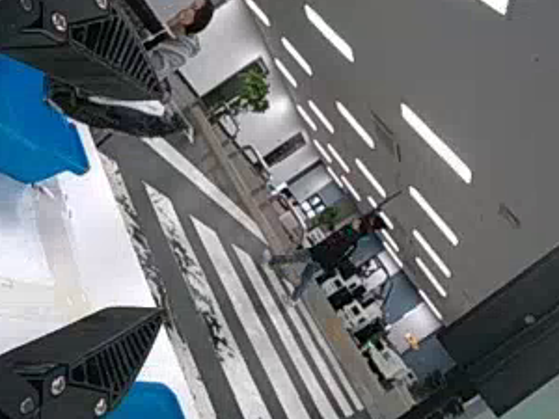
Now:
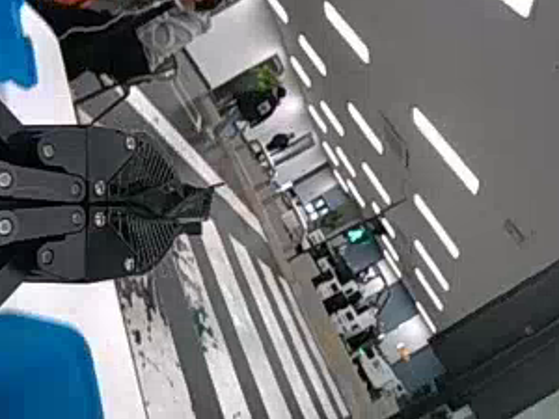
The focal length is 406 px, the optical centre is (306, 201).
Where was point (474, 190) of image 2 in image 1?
[467, 180]
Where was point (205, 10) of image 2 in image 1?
[195, 32]
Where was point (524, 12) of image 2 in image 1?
[501, 9]
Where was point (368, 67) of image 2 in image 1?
[352, 66]
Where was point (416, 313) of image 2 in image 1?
[420, 301]
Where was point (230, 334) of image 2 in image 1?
[243, 341]
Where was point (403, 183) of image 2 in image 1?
[397, 176]
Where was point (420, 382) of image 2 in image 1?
[430, 369]
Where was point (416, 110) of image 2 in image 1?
[404, 106]
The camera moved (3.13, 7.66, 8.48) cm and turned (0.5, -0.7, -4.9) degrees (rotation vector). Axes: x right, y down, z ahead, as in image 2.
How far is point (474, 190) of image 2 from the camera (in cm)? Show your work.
Same point in image 1: (467, 180)
Lens distortion: small
With the camera's turn undone = (467, 180) rotated by (-0.5, 0.7, 4.9) degrees = (474, 198)
Disparity in y = 198 - 190 = 8 px, too small to triangulate
Depth: about 437.9 cm
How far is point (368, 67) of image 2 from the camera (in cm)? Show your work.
Same point in image 1: (352, 66)
Lens distortion: small
With the camera's turn undone = (352, 66) rotated by (-0.5, 0.7, 4.9) degrees = (368, 74)
Disparity in y = 74 - 67 = 7 px, too small to triangulate
Depth: about 534.8 cm
